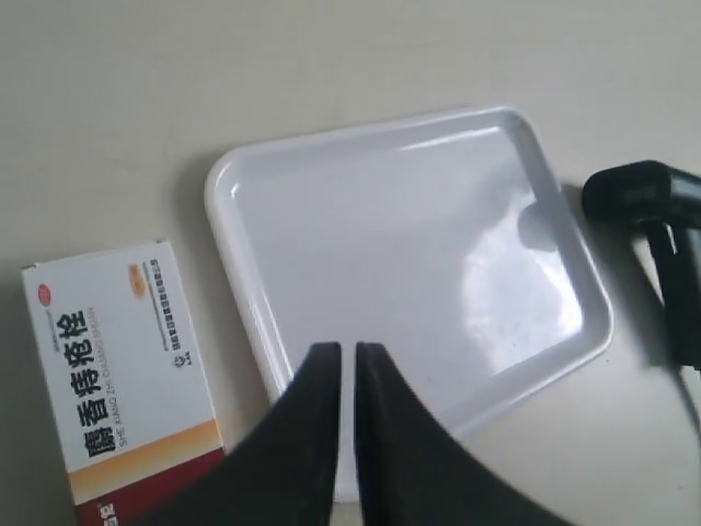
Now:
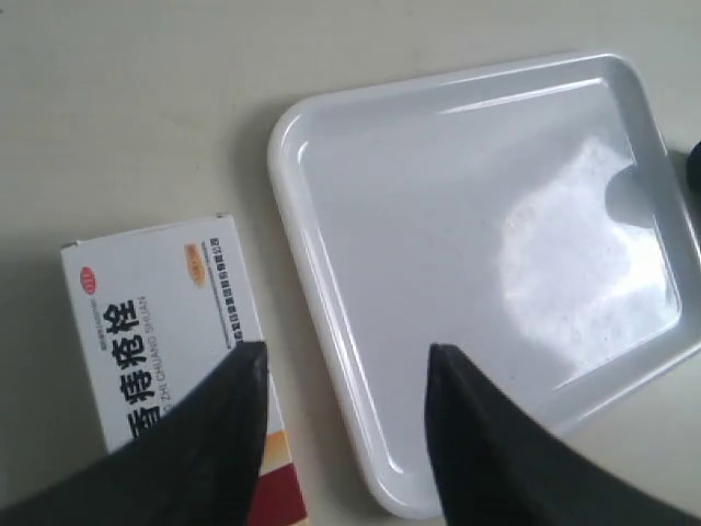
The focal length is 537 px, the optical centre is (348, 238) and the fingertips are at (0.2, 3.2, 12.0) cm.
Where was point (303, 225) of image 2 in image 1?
[237, 252]
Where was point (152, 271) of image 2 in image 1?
[100, 286]
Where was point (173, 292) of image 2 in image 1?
[118, 303]
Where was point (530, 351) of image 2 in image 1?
[445, 354]
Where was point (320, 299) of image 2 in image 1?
[252, 313]
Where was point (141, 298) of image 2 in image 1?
[90, 309]
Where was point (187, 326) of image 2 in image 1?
[129, 332]
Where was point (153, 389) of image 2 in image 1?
[100, 384]
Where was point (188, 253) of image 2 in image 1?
[131, 272]
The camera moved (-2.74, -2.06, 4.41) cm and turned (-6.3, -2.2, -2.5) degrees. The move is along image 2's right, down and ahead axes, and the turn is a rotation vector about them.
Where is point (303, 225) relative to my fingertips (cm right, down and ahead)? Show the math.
In image 1: (237, 252)
Lens distortion: small
Corrected for the turn = (237, 252) rotated by (6.3, 2.2, 2.5) degrees = (259, 189)
Shift in x = 259 - 303 = -44 px
Pixels from centre = 259 - 348 = -89 px
Depth = (focal length * move right - pixels from centre * move ahead) / shift = (537 * (-2.74) - (-89) * 4.41) / (-44) = (-1471.38 - (-392.49)) / (-44) = -1078.89 / (-44) = 24.5 cm
Right of the camera = (x - centre x) * depth / focal length = (303 - 348) * 24.5 / 537 = -2.1 cm
Down from the camera = (y - centre y) * depth / focal length = (225 - 238) * 24.5 / 537 = -0.6 cm
From the fingertips = (right, down, depth) - fingertips = (-2.1, -0.6, 24.5) - (0.2, 3.2, 12.0) = (-2.3, -3.8, 12.5) cm
Would the fingertips close on that exact spot? no
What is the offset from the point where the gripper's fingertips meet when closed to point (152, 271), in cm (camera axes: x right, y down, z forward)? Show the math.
In image 1: (100, 286)
Lens distortion: small
Corrected for the turn = (100, 286) rotated by (6.3, 2.2, 2.5) degrees = (125, 216)
Shift in y = 216 - 271 = -55 px
Pixels from centre = 216 - 238 = -22 px
Depth = (focal length * move down - pixels from centre * move ahead) / shift = (537 * (-2.06) - (-22) * 4.41) / (-55) = (-1106.22 - (-97.02)) / (-55) = -1009.2 / (-55) = 18.3 cm
Right of the camera = (x - centre x) * depth / focal length = (152 - 348) * 18.3 / 537 = -6.7 cm
Down from the camera = (y - centre y) * depth / focal length = (271 - 238) * 18.3 / 537 = 1.1 cm
From the fingertips = (right, down, depth) - fingertips = (-6.7, 1.1, 18.3) - (0.2, 3.2, 12.0) = (-6.9, -2.1, 6.3) cm
Would the fingertips close on that exact spot? no
